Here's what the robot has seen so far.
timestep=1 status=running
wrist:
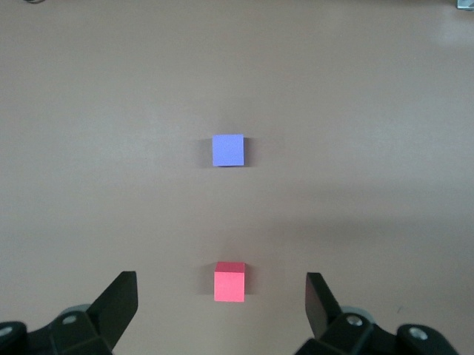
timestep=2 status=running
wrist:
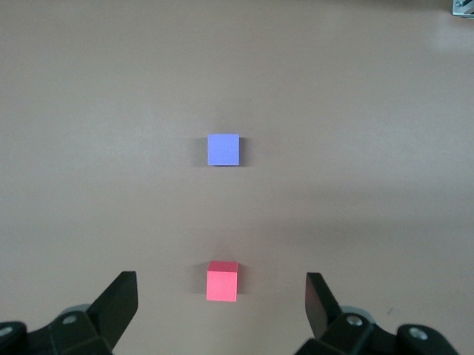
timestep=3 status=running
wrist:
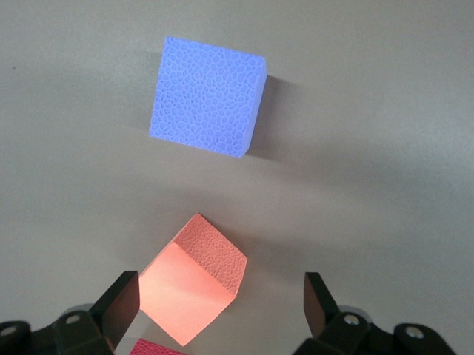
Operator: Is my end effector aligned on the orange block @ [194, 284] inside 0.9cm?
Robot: No.
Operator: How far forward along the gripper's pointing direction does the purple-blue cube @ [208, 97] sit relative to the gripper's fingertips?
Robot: Approximately 1.4cm.
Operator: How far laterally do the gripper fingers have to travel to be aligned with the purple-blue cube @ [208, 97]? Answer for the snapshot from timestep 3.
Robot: That's 0.8cm left.
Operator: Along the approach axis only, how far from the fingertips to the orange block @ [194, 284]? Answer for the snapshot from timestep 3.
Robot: Approx. 3.1cm.
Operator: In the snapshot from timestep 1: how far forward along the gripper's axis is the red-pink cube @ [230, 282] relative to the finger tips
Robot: About 40.2cm.
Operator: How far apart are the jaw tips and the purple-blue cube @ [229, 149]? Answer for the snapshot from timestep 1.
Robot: The gap is 41.4cm.
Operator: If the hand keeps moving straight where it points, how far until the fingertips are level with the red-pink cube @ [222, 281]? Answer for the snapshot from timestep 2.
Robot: Roughly 40.3cm ahead of the tips.
